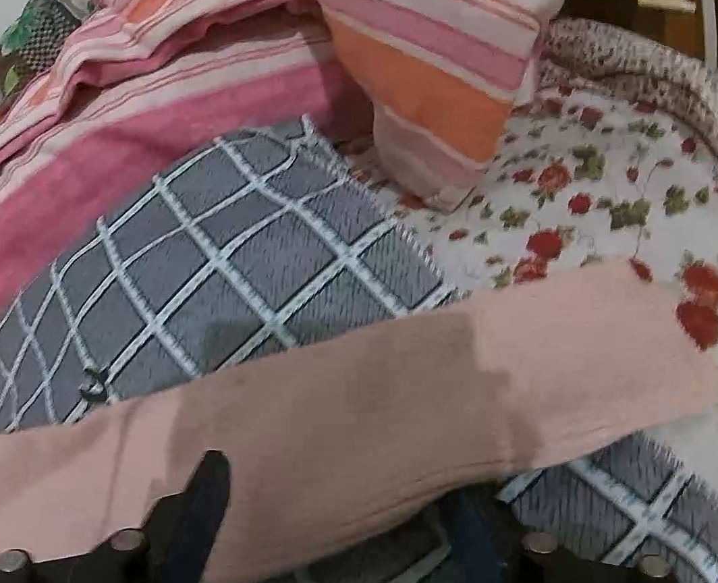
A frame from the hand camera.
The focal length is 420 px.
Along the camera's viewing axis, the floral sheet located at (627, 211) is 16 cm out.
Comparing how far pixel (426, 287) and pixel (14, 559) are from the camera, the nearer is pixel (14, 559).
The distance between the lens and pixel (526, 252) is 17 cm.
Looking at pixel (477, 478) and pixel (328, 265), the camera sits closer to pixel (477, 478).
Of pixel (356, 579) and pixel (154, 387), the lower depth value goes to pixel (356, 579).
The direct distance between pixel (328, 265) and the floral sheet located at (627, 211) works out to 14 cm.
